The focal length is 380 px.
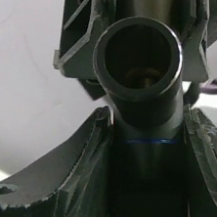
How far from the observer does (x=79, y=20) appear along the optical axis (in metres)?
0.220

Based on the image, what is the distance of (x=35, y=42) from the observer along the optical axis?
76.0 cm

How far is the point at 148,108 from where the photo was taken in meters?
0.109

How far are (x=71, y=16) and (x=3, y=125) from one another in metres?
0.642

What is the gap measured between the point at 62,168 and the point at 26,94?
0.730 metres

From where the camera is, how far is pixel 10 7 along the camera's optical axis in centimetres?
73.2

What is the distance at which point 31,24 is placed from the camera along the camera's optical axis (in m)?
0.745

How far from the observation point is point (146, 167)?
122 mm

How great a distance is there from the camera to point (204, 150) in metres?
0.101

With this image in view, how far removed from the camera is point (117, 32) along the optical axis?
10.9cm

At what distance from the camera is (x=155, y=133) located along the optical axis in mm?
120

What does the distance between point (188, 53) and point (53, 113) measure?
0.691 m

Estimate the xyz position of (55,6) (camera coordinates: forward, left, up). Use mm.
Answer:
(730, 100, 195)

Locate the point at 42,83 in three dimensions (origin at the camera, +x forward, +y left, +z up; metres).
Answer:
(0.796, 0.131, 0.052)

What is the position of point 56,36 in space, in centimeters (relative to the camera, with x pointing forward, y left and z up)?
(75.5, 10.1, 14.1)
